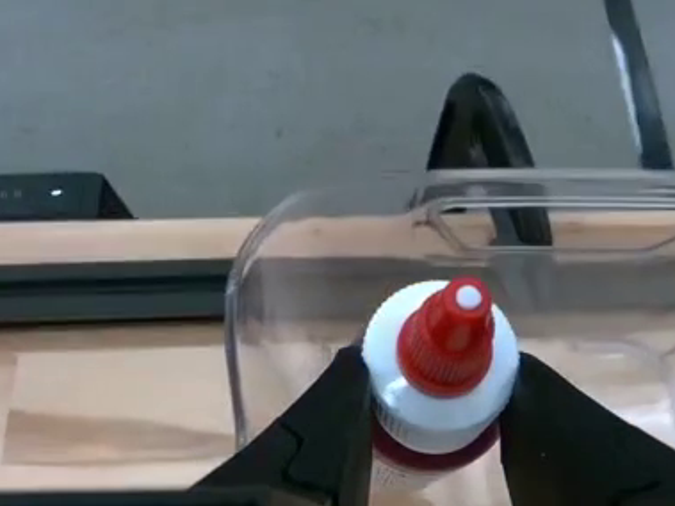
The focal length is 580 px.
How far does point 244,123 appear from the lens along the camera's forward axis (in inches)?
50.21

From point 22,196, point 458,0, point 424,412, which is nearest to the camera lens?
point 424,412

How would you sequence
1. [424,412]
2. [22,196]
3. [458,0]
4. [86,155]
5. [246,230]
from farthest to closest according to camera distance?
[458,0] > [86,155] > [22,196] > [246,230] > [424,412]

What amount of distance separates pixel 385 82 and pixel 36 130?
748mm

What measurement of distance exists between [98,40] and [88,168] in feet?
1.084

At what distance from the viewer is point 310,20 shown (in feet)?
4.554

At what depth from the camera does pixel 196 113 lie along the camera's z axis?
4.214ft

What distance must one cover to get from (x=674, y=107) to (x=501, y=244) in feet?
4.533

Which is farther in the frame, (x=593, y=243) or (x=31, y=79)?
(x=31, y=79)

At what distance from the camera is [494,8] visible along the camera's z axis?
1411 millimetres

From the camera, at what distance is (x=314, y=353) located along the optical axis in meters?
0.219

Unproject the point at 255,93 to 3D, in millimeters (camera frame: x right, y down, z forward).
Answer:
(-176, -349, 1306)

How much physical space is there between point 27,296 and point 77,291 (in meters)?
0.017

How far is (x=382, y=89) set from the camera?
1312 millimetres

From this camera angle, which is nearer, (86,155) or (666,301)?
(666,301)

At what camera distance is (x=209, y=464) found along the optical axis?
0.681 feet

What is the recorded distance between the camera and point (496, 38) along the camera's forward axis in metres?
1.374

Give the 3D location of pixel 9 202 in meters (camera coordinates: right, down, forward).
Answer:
(-0.328, -0.050, 0.610)

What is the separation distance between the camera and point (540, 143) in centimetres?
126.3

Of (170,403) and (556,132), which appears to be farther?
(556,132)

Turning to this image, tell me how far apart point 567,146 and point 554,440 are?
1312 mm

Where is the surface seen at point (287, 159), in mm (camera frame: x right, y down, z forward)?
(-101, -196, 1243)

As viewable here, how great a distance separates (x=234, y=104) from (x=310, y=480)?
1.300m
